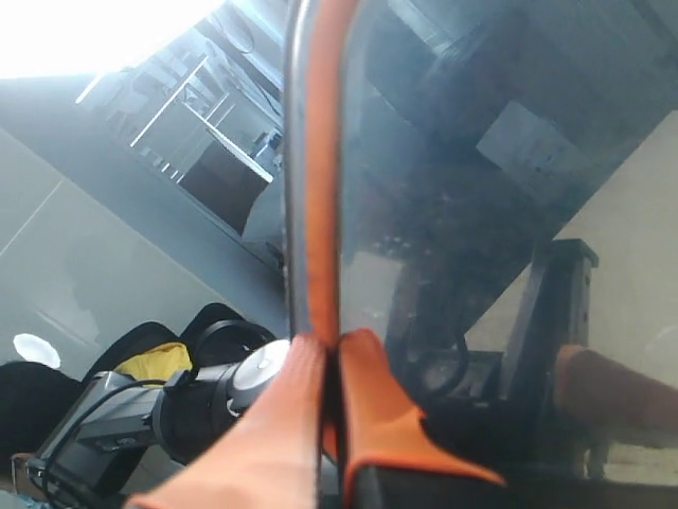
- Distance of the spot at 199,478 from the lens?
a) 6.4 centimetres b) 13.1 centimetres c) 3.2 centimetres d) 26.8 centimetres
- a) 6.4 centimetres
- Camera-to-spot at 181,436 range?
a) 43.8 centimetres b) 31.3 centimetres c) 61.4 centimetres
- a) 43.8 centimetres
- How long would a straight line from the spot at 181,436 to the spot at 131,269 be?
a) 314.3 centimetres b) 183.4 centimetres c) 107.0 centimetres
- c) 107.0 centimetres
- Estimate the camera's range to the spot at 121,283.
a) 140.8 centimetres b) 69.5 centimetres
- a) 140.8 centimetres
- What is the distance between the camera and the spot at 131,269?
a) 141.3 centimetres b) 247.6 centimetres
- a) 141.3 centimetres
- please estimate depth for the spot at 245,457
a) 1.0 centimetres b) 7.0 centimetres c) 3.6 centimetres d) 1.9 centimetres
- b) 7.0 centimetres
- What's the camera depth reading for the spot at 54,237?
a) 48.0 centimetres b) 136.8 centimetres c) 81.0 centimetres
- b) 136.8 centimetres
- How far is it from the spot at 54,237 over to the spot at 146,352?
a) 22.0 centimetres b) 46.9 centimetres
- b) 46.9 centimetres
